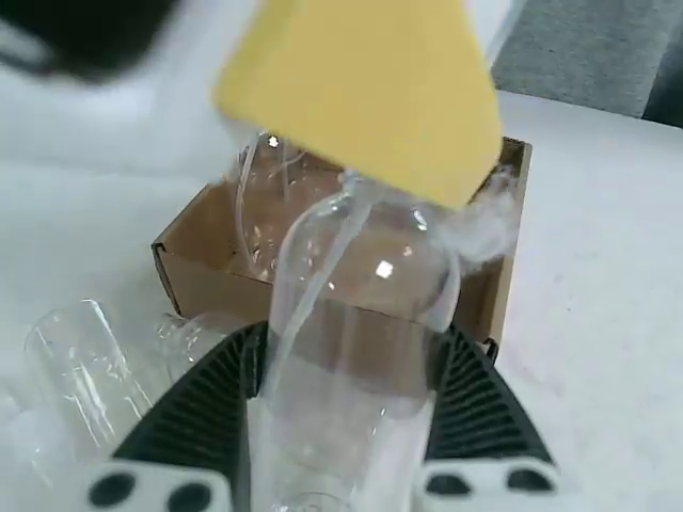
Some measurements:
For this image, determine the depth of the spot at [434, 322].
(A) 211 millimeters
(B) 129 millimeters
B
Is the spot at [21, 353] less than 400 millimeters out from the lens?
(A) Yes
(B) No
A
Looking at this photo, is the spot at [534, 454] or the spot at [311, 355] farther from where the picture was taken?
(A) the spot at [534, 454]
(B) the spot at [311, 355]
B
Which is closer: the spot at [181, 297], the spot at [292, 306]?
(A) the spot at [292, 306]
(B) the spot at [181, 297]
A
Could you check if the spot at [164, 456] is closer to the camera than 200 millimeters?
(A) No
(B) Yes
B
